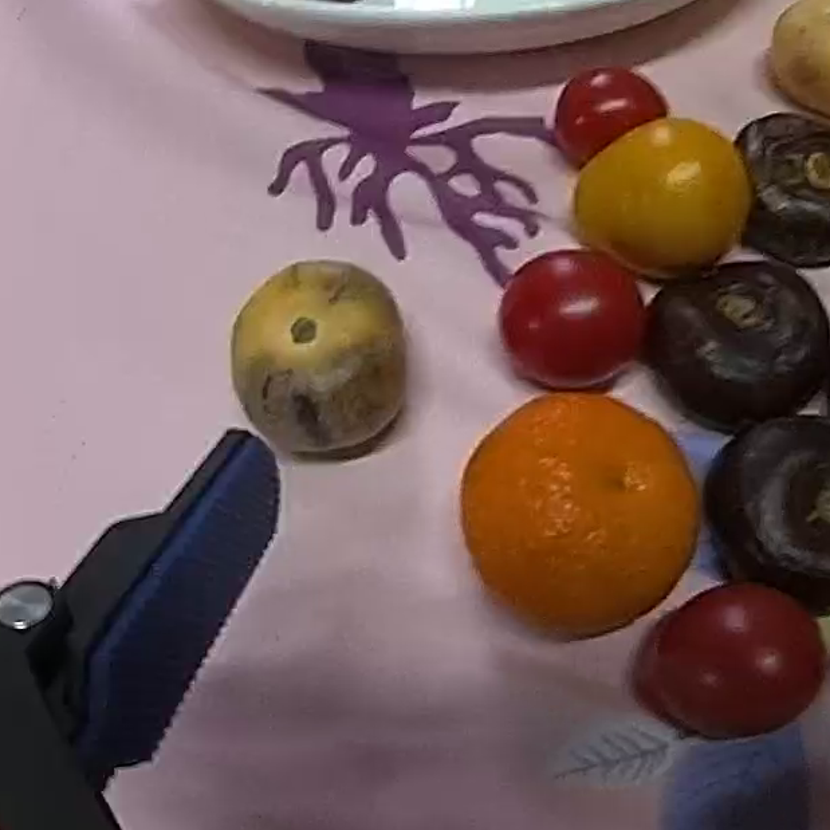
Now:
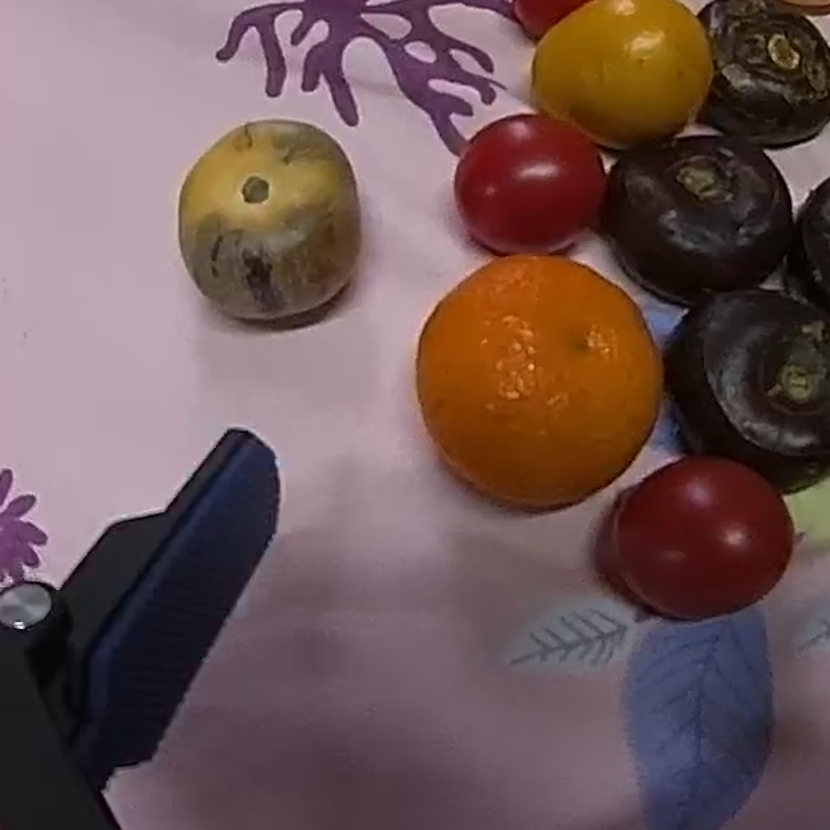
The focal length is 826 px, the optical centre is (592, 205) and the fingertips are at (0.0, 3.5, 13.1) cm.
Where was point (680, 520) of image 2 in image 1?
[717, 645]
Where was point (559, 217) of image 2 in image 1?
[601, 353]
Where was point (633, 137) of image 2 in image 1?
[674, 266]
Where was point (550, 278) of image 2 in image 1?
[587, 417]
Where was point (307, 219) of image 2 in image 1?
[354, 358]
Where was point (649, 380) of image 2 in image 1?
[686, 512]
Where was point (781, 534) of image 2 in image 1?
[815, 656]
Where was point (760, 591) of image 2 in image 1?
[796, 711]
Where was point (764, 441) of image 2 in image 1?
[802, 567]
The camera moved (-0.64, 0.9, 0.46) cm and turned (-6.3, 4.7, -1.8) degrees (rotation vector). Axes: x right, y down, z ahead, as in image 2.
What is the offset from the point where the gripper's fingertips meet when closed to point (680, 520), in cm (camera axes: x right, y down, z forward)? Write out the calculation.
Match in image 1: (717, 645)
Lens distortion: too large to triangulate
Depth by eye ~ 12.8 cm
Right of the camera ~ 1.5 cm
Down from the camera ~ 5.2 cm
Offset = (right, down, depth) - fingertips = (1.5, 5.2, 12.8) - (0.0, 3.5, 13.1) = (1.5, 1.7, -0.3) cm
Would the fingertips close on that exact spot? maybe
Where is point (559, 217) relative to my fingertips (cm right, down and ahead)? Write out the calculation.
Match in image 1: (601, 353)
Lens distortion: small
Corrected for the turn = (601, 353) rotated by (6.3, -4.7, 1.8) degrees = (530, 260)
Parallax in y = 260 - 217 = 43 px
Pixels from centre = 260 - 205 = 55 px
Depth = (focal length * move down - pixels from centre * move ahead) / parallax = (826 * 0.9 - 55 * 0.46) / 43 = (743.4 - 25.3) / 43 = 718.1 / 43 = 16.7 cm
Right of the camera = (x - centre x) * depth / focal length = (559 - 592) * 16.7 / 826 = -0.7 cm
Down from the camera = (y - centre y) * depth / focal length = (217 - 205) * 16.7 / 826 = 0.2 cm
Offset = (right, down, depth) - fingertips = (-0.7, 0.2, 16.7) - (0.0, 3.5, 13.1) = (-0.7, -3.3, 3.6) cm
Would the fingertips close on that exact spot? no
